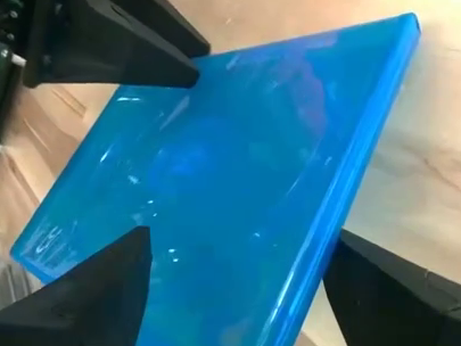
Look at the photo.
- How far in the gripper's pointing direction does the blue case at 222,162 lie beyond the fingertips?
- ~3.9 centimeters.
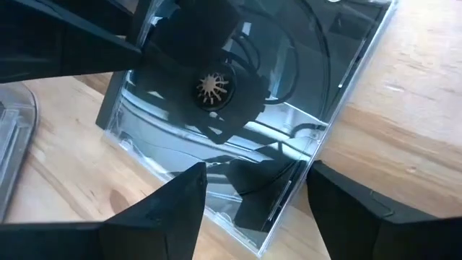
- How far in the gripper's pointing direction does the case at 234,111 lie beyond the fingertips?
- ~1.6 centimeters.
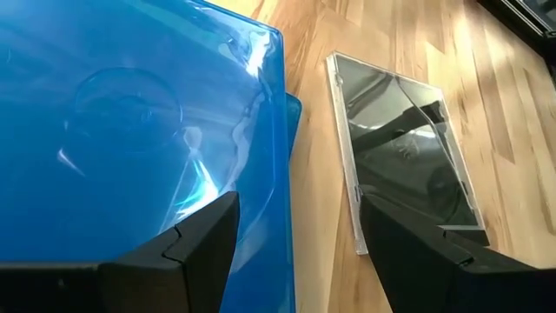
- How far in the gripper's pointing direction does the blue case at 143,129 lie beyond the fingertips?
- ~2.4 centimeters.
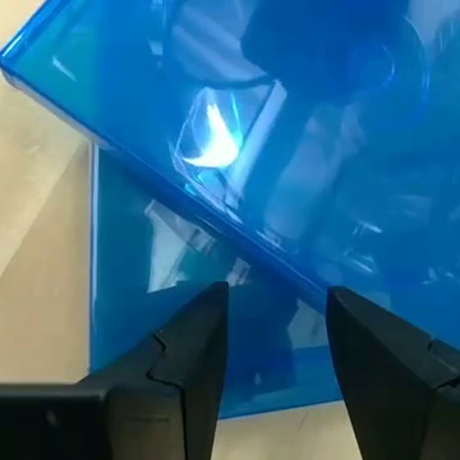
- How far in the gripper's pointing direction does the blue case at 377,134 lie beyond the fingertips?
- ~4.7 centimeters.
